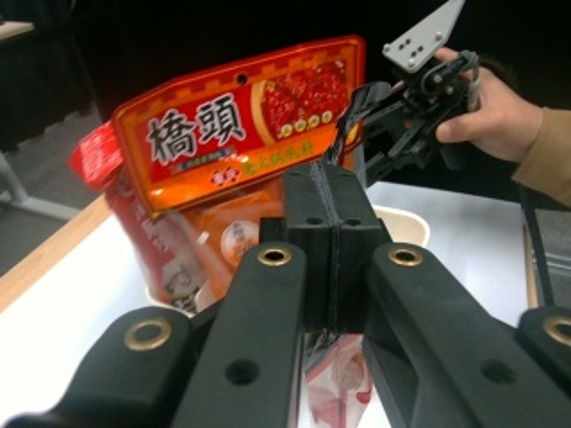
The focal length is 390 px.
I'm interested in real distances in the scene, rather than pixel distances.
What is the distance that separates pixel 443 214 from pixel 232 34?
1016mm

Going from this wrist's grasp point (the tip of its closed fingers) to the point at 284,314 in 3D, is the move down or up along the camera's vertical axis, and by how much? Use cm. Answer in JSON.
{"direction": "down", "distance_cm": 2.1}

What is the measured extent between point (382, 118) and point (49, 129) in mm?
2466

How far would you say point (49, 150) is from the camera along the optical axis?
2.14 metres

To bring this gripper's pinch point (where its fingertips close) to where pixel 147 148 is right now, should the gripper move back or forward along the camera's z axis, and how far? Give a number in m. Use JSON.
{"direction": "forward", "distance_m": 0.149}

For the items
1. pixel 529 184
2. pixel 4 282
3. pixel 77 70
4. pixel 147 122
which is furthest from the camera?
pixel 77 70

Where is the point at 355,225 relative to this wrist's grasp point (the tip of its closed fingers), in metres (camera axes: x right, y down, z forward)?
(0.011, 0.007, -0.015)

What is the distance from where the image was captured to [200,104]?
0.26 metres

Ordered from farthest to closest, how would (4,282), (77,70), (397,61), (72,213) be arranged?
(77,70)
(72,213)
(4,282)
(397,61)

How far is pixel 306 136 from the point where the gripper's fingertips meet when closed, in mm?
201

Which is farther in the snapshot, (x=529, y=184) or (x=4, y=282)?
(x=4, y=282)

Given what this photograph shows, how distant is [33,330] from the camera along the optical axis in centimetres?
39.4

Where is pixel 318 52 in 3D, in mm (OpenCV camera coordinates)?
(24, -117, 279)

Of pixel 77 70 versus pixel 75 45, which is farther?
pixel 77 70

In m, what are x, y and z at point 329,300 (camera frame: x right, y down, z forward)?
(0.011, 0.021, 0.095)

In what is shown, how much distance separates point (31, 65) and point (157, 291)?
235.1 cm

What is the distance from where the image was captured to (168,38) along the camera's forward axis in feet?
4.47

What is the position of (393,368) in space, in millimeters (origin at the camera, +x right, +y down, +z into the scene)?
(22, 31, 77)

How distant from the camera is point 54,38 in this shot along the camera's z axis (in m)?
1.17

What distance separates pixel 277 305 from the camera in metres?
0.07

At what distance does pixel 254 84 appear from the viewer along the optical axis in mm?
272

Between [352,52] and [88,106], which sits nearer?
[352,52]

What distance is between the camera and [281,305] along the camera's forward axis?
0.07 m

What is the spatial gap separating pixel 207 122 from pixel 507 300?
0.33 metres

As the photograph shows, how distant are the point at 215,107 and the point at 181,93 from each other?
2.5 cm

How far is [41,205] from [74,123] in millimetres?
930

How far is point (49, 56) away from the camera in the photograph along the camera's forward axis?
7.160 feet
